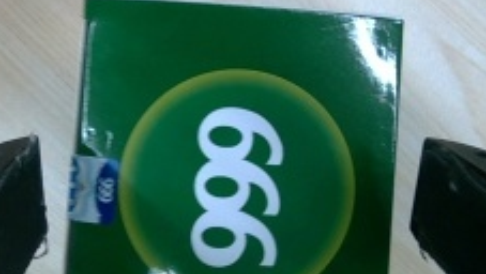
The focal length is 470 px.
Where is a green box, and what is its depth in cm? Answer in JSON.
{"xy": [232, 176], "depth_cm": 10.8}
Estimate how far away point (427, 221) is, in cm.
9.0
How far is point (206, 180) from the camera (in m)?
0.11
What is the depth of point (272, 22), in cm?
10.9
